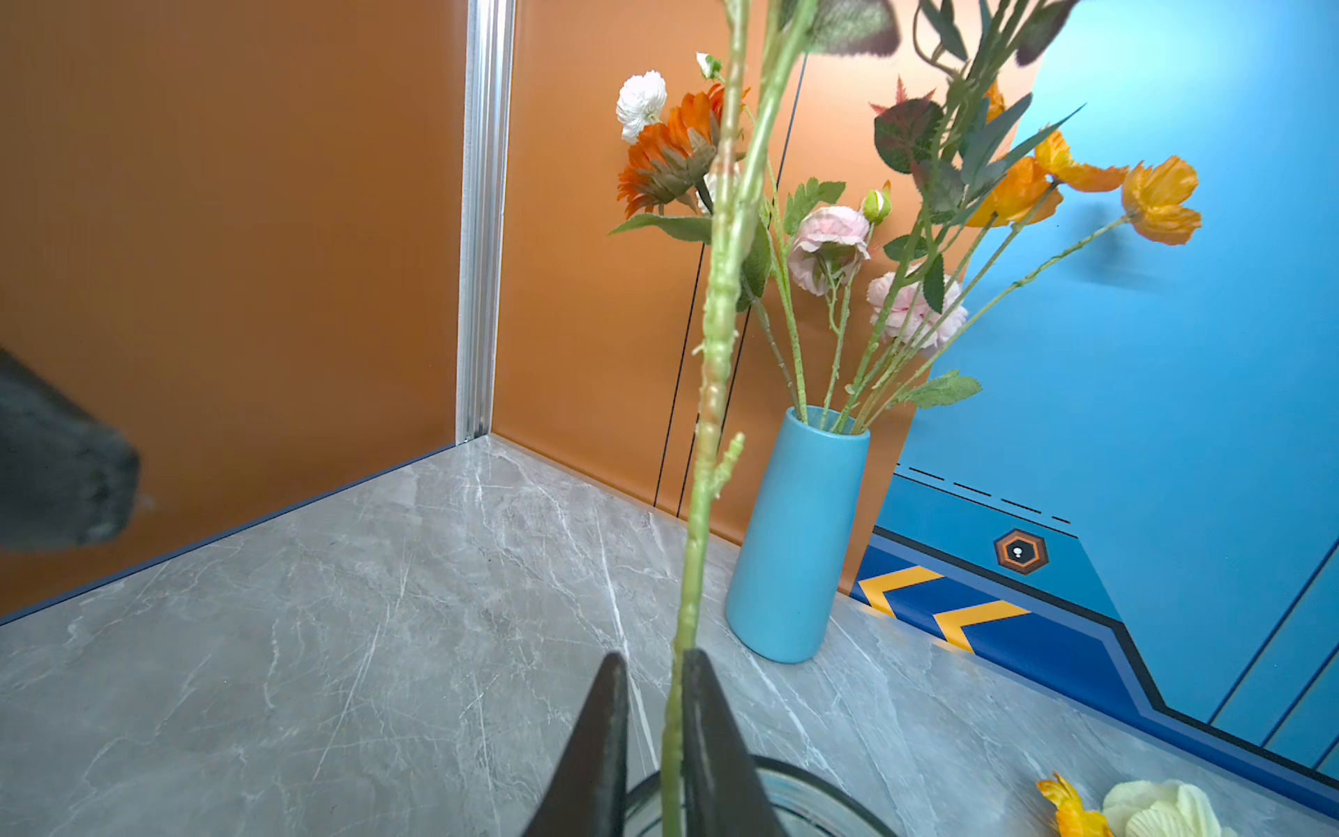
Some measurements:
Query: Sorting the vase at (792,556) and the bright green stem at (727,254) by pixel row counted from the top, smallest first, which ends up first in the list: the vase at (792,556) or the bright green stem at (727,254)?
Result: the bright green stem
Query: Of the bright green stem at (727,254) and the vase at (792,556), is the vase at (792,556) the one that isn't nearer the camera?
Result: yes
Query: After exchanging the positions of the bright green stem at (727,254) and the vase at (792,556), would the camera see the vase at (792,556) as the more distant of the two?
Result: no
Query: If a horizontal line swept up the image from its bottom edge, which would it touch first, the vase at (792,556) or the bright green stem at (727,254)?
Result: the vase
